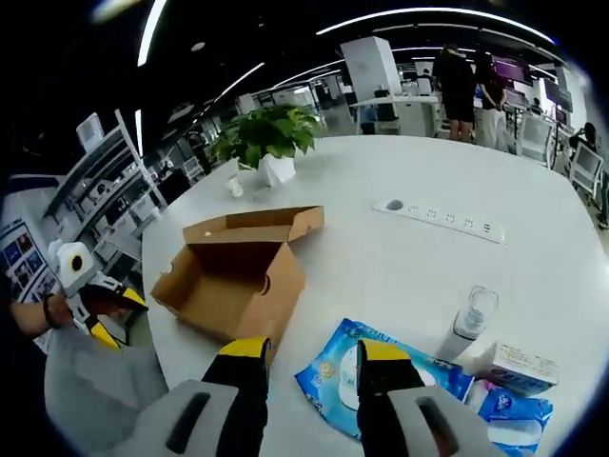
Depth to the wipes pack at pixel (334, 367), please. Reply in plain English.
The photo places the wipes pack at pixel (334, 367) at a depth of 190 mm.

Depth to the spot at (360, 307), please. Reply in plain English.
The photo places the spot at (360, 307) at a depth of 275 mm.

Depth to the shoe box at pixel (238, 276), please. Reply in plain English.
The photo places the shoe box at pixel (238, 276) at a depth of 401 mm.

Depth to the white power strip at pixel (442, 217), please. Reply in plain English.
The photo places the white power strip at pixel (442, 217) at a depth of 347 mm.

